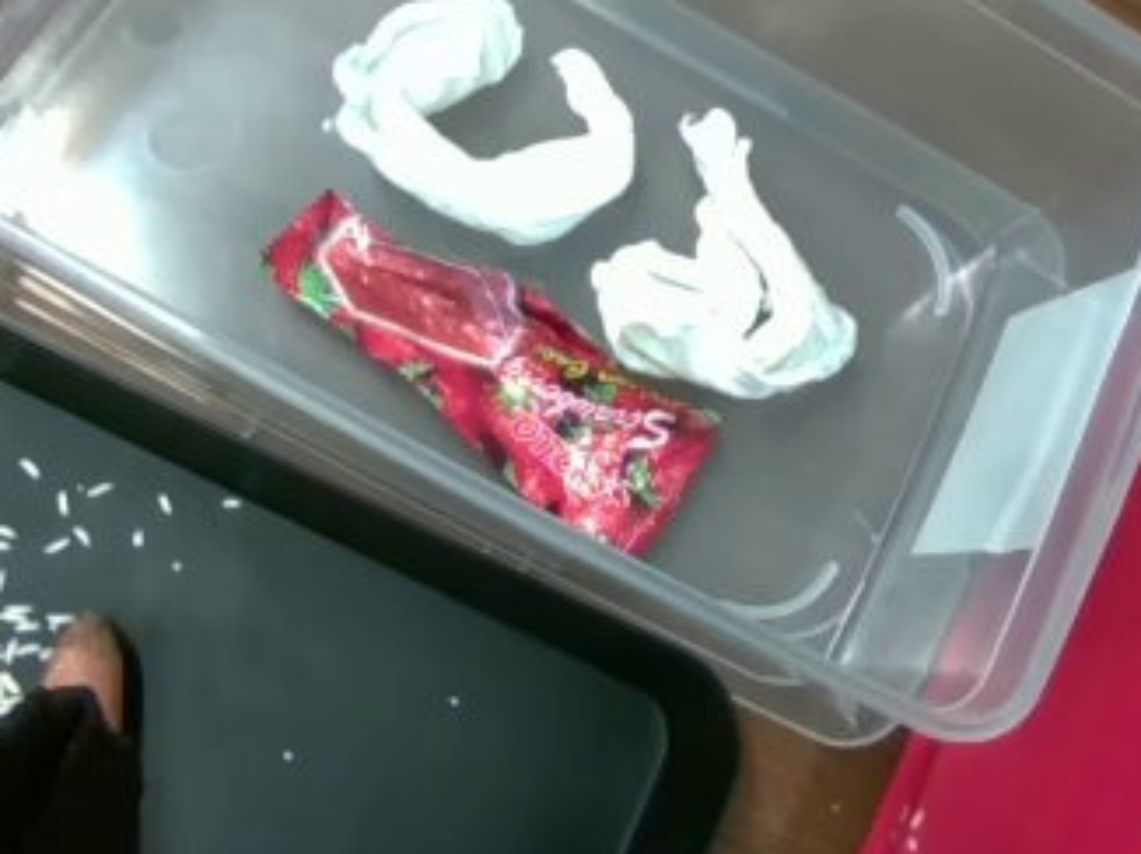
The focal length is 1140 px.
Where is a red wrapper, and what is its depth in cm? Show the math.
Pixel: (586, 435)
Edges: (289, 224), (676, 496)
Size in pixels = sqrt((676 - 289)**2 + (496 - 224)**2) = 473 px
True size ~ 13.4 cm
Depth = focal length * true size / size in pixels = 1140 * 13.4 / 473 = 32.3 cm
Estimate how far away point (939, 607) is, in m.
0.29
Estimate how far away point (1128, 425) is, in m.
0.26
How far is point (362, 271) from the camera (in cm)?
32.1
